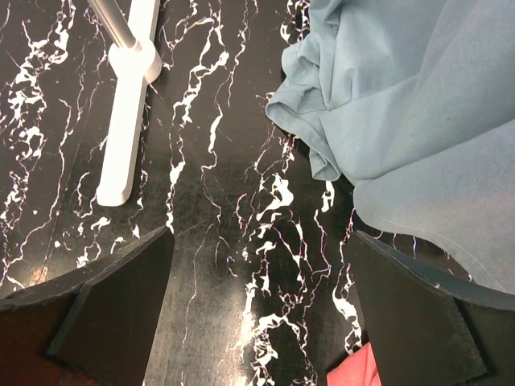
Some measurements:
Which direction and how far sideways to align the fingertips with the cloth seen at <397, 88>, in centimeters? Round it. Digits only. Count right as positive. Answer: 13
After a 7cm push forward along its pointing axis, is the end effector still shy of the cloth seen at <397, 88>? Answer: yes
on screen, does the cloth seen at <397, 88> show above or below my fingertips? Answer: above
